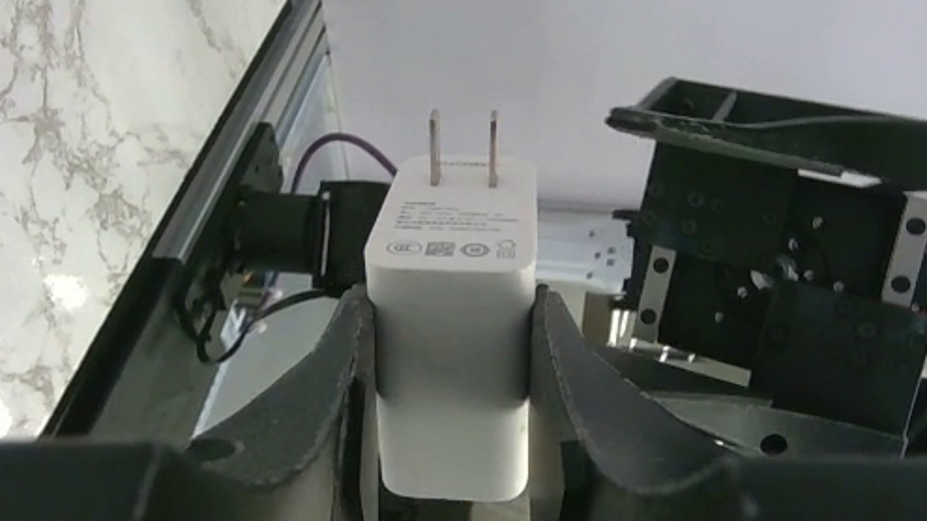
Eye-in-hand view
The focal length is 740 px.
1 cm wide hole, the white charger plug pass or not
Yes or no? No
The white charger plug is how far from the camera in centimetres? 13.4 cm
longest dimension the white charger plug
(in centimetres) 7.2 cm
